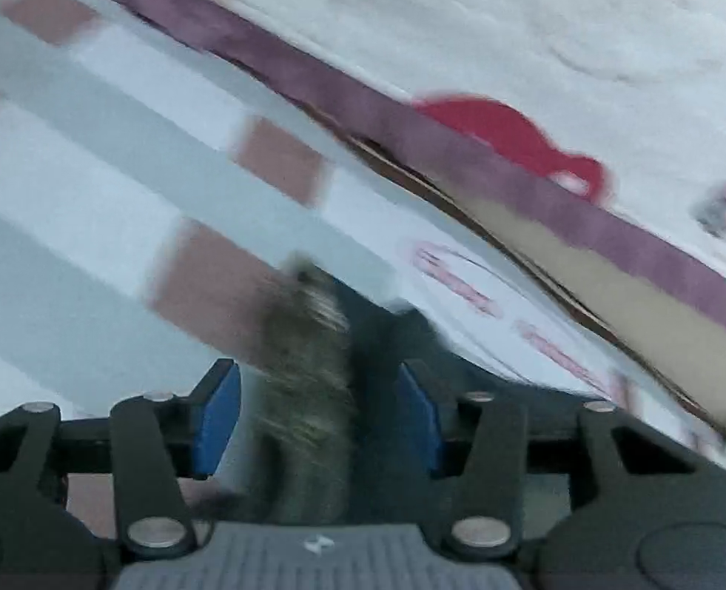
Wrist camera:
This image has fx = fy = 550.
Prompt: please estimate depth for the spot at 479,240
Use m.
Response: The z-distance from the camera to the spot at 479,240 is 0.489 m.

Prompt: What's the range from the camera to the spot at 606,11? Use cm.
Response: The spot at 606,11 is at a depth of 32.7 cm.

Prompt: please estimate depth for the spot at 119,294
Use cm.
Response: The distance between the lens and the spot at 119,294 is 26.6 cm.

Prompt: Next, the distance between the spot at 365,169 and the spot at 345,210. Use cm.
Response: The segment joining the spot at 365,169 and the spot at 345,210 has a length of 5.6 cm.

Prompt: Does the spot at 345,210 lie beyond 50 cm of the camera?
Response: no

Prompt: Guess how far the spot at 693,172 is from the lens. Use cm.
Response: Seen from the camera, the spot at 693,172 lies at a depth of 39.7 cm.

